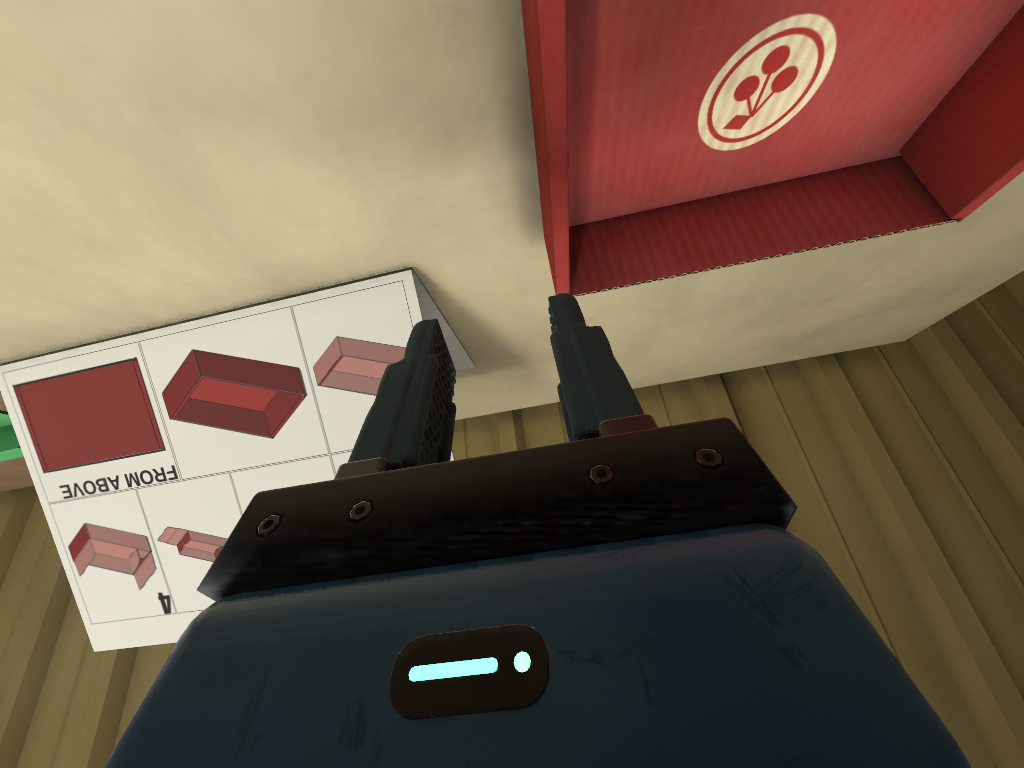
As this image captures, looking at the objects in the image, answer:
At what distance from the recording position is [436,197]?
0.240 metres

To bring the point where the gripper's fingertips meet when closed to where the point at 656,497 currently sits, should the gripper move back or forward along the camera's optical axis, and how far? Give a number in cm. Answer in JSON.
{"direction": "back", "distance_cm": 9.6}

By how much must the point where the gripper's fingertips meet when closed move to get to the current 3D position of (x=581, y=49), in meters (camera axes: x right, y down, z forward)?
(0.039, -0.142, 0.022)

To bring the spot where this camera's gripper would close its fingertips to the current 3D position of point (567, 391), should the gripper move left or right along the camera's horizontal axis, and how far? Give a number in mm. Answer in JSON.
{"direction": "right", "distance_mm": 20}

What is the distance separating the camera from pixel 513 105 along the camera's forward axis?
0.195 metres

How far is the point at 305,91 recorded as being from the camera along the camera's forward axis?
0.178 meters

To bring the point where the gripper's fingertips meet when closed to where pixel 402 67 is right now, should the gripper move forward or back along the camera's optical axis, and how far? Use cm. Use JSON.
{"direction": "forward", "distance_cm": 2.2}

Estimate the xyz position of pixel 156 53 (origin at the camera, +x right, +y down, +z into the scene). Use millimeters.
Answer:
(-157, -146, 159)

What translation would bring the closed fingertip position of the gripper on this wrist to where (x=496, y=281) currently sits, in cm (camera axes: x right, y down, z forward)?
(-0.8, -7.2, 17.2)

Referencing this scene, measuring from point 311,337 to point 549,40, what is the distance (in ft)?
0.892

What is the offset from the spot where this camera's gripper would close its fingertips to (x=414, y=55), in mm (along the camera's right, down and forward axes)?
(-41, -136, 19)

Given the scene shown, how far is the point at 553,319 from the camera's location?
12.8 cm

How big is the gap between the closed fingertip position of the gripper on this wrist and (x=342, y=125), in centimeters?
15.3

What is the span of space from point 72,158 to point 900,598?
921mm

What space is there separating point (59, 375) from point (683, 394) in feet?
2.604

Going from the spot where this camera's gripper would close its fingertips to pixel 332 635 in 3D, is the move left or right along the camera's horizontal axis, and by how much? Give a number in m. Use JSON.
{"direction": "left", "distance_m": 0.019}

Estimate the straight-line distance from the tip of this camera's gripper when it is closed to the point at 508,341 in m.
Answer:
0.273

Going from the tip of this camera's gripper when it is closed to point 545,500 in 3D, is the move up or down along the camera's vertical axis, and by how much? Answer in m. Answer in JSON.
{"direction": "down", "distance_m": 0.039}

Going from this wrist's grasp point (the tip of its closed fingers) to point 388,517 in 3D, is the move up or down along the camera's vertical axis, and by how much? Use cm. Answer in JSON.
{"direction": "down", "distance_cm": 4.3}

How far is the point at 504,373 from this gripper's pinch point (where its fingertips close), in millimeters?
350
